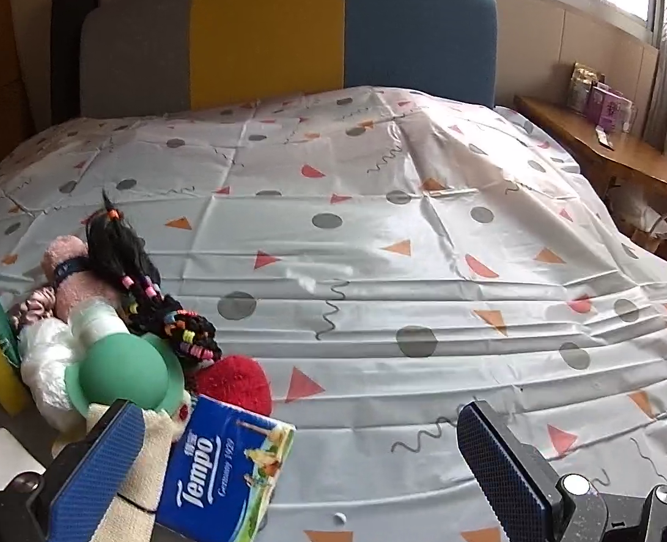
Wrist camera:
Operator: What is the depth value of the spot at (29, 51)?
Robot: Somewhere near 0.916 m.
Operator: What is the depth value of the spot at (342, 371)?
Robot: Somewhere near 0.247 m.
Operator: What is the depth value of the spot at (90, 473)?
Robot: Somewhere near 0.065 m.
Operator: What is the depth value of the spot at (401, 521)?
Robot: Somewhere near 0.168 m.
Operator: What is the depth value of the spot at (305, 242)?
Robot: Somewhere near 0.356 m.
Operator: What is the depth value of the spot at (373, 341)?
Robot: Somewhere near 0.268 m.
